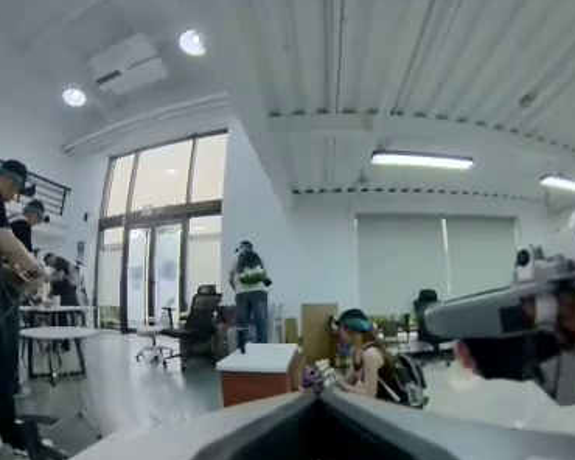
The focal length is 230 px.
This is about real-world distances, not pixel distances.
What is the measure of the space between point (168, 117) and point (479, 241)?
6.744 m

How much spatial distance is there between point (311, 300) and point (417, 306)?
69.97 inches

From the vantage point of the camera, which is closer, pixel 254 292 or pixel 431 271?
pixel 254 292

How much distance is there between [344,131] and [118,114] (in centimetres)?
528.3

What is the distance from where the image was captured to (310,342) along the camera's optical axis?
3437mm

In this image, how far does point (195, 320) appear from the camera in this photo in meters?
2.762

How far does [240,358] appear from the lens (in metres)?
1.302

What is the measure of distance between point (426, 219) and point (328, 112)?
111.95 inches

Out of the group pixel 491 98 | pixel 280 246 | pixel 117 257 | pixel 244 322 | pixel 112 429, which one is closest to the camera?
pixel 112 429

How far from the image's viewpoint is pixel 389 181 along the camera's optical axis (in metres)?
3.566

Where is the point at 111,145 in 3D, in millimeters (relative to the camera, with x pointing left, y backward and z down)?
(4306, -5133, -2235)

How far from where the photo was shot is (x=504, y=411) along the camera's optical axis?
111.1cm

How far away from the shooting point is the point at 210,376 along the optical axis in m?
2.112

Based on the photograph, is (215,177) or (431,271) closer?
(431,271)

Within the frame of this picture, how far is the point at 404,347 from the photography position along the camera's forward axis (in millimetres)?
2972

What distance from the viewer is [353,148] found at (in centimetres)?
280.4

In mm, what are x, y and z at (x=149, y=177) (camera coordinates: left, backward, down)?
(3093, -5042, -1260)

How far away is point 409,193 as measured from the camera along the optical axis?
3908mm

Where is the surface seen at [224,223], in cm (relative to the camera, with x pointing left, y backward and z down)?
(109.9, -410.7, -13.9)

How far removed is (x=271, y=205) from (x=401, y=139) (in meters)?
2.366

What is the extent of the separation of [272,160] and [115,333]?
15.587 ft

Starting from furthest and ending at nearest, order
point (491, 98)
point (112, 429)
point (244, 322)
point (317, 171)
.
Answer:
point (317, 171)
point (244, 322)
point (491, 98)
point (112, 429)

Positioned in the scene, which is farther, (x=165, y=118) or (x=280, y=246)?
(x=165, y=118)
